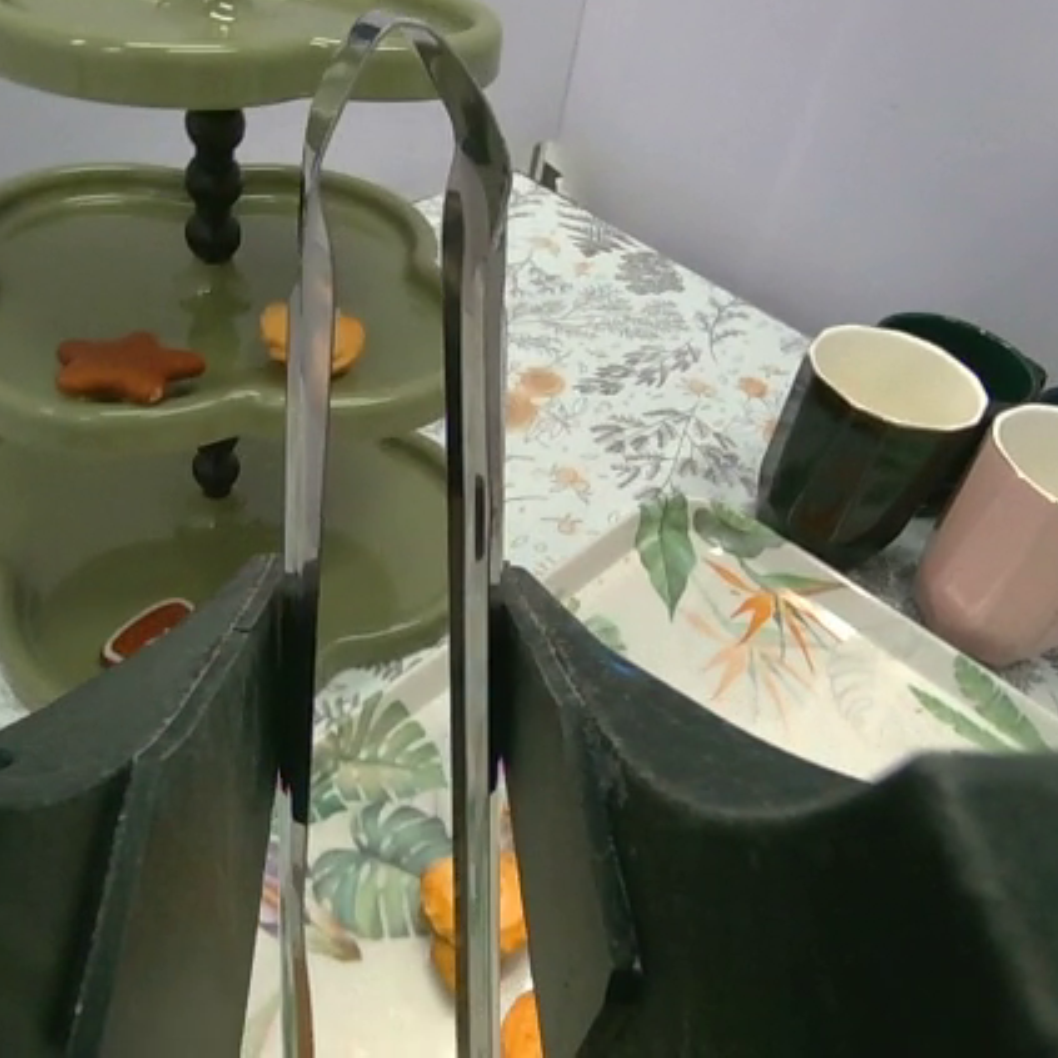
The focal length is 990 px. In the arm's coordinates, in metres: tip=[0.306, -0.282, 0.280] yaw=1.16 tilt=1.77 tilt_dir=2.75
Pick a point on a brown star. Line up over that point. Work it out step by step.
Brown star: pixel (128, 368)
Spot straight below the gripper: (391, 585)
Gap right in the picture ~ -0.085 m
Gap up in the picture ~ 0.175 m
Picture right, in the arm's axes = (cos(yaw), sin(yaw)) = (cos(1.16), sin(1.16)) = (0.399, 0.917)
Picture up, in the arm's axes = (-sin(yaw), cos(yaw)) = (-0.917, 0.399)
Move = gap right * picture right + gap up * picture up = -0.085 * (0.399, 0.917) + 0.175 * (-0.917, 0.399) = (-0.194, -0.008) m
Goal = tip + move = (0.306, -0.282) + (-0.194, -0.008) = (0.112, -0.290) m
Distance to move = sqrt((-0.194)**2 + (-0.008)**2) = 0.194 m
Lined up to begin with (within 0.02 m)? 0.194 >= 0.02, so no
